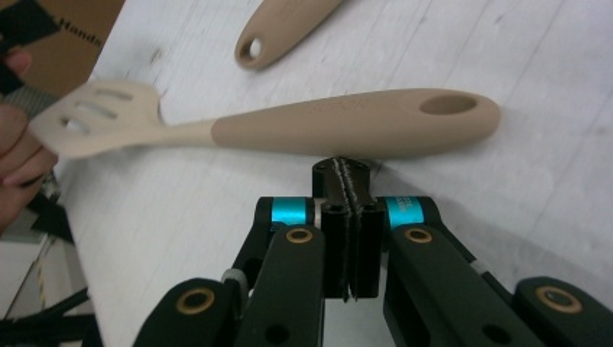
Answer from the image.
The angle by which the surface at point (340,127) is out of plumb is 70°.
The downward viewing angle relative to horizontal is 48°.
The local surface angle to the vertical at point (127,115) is 55°.
